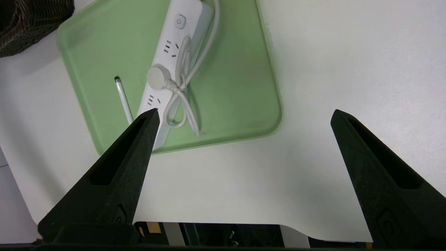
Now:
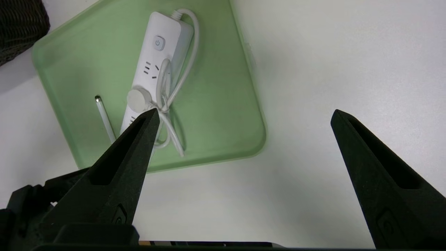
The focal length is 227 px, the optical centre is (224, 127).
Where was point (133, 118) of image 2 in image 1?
[151, 96]
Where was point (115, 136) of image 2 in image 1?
[131, 119]
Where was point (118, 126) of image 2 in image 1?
[135, 107]
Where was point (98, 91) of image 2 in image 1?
[117, 72]
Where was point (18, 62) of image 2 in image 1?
[44, 44]
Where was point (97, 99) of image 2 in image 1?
[116, 80]
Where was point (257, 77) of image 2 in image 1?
[275, 57]
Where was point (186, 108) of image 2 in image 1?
[204, 89]
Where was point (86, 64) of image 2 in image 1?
[107, 45]
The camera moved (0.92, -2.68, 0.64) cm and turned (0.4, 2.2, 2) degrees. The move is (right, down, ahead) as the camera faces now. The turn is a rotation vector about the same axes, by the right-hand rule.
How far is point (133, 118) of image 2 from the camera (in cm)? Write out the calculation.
Same point in image 1: (151, 96)
Lens distortion: small
With the camera's turn undone = (151, 96) rotated by (-0.4, -2.2, -2) degrees = (140, 100)
Shift in y = 100 - 118 = -18 px
Pixels from centre = 100 - 127 = -27 px
Depth = (focal length * move down - pixels from centre * move ahead) / shift = (227 * (-2.68) - (-27) * 0.64) / (-18) = (-608.36 - (-17.28)) / (-18) = -591.08 / (-18) = 32.8 cm
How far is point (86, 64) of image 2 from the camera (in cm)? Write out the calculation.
Same point in image 1: (107, 45)
Lens distortion: small
With the camera's turn undone = (107, 45) rotated by (-0.4, -2.2, -2) degrees = (93, 49)
Shift in y = 49 - 64 = -15 px
Pixels from centre = 49 - 127 = -78 px
Depth = (focal length * move down - pixels from centre * move ahead) / shift = (227 * (-2.68) - (-78) * 0.64) / (-15) = (-608.36 - (-49.92)) / (-15) = -558.44 / (-15) = 37.2 cm
